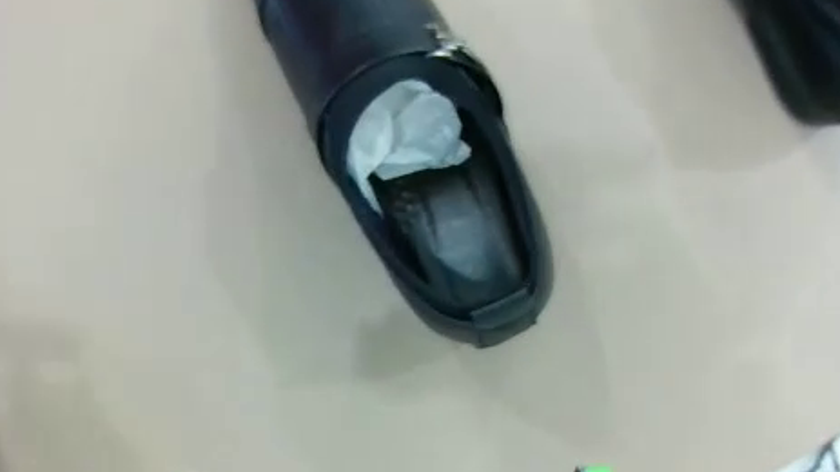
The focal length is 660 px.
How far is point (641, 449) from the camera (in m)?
0.348
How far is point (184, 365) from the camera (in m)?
0.366
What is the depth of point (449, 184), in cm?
31.5
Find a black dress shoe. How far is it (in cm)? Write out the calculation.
Position in the image: (354, 29)
Opposite edges: (320, 152), (477, 62)
Apparent size = sqrt((477 - 320)^2 + (152 - 62)^2) = 181 px
Real size: about 7.7 cm
Distance = focal length * real size / apparent size = 660 * 7.7 / 181 = 28.1 cm
